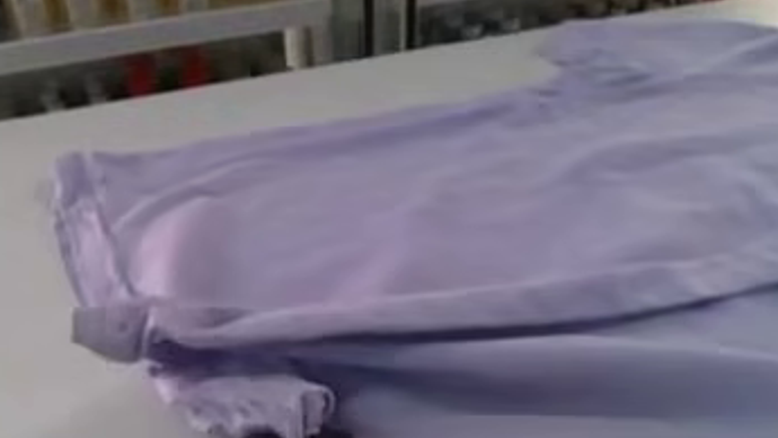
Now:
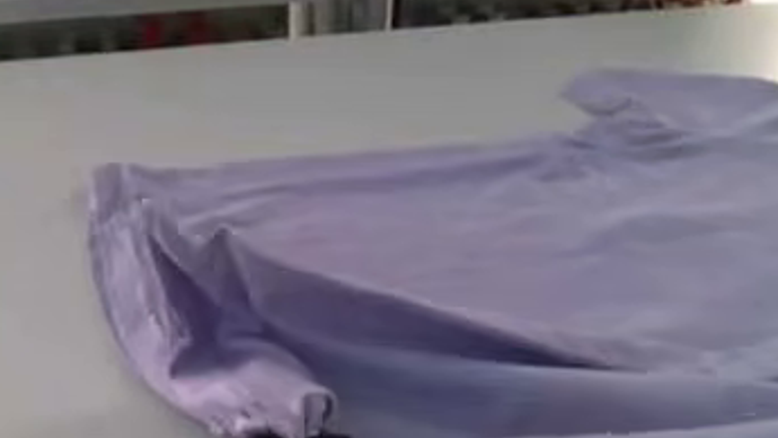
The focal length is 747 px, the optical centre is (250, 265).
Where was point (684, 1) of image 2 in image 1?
out of view
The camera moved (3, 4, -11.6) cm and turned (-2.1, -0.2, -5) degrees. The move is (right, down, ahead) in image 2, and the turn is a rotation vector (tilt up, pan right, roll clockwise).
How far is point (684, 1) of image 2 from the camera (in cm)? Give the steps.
Same point in image 1: out of view, so can't triangulate
Depth by eye ≈ 138.7 cm
